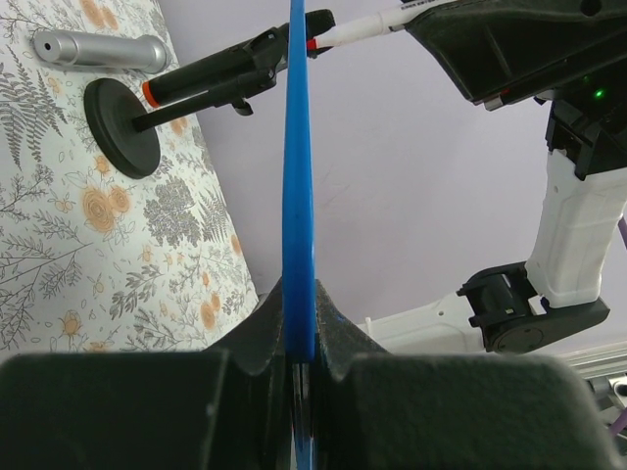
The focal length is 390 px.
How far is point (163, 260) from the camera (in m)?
0.46
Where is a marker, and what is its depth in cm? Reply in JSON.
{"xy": [390, 20], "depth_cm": 16.3}
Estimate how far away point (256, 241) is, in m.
0.80
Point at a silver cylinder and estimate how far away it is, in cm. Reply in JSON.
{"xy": [64, 48], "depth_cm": 34.7}
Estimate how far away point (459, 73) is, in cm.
19.8
